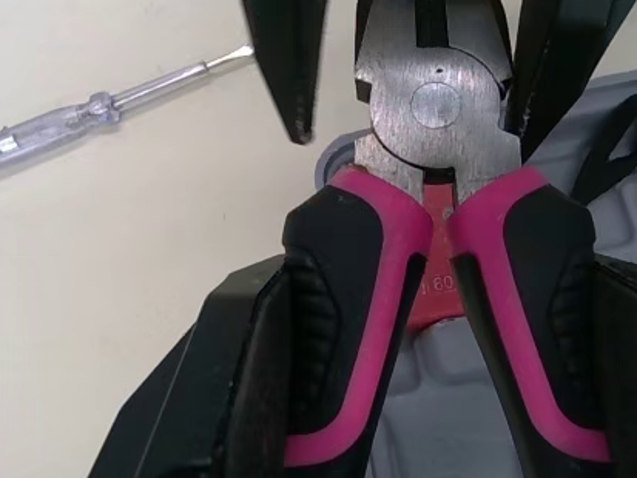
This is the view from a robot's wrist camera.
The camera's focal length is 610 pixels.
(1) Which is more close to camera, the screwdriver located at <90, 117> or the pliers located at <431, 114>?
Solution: The pliers
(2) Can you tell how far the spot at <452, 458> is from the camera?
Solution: 171 mm
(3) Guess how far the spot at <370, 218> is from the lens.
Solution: 88 mm
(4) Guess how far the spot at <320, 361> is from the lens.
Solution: 82 mm
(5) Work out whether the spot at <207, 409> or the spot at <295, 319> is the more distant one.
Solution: The spot at <295, 319>
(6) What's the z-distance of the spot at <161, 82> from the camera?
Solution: 244 mm
